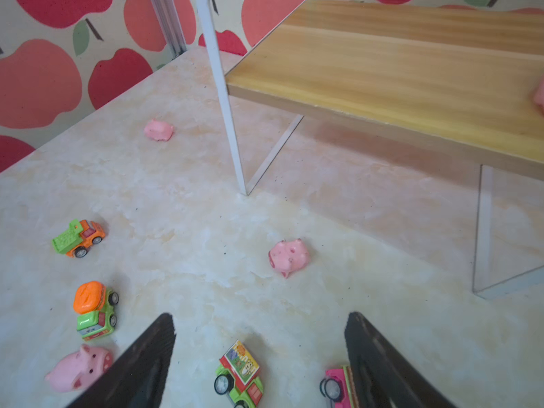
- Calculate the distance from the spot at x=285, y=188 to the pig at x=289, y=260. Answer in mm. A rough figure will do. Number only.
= 117
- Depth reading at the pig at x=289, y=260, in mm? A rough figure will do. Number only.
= 248
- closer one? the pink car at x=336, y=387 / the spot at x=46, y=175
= pink car at x=336, y=387
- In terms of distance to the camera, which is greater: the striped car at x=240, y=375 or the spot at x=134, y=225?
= spot at x=134, y=225
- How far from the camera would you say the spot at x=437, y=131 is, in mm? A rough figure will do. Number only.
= 150
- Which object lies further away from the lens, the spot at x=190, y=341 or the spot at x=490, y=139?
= spot at x=190, y=341
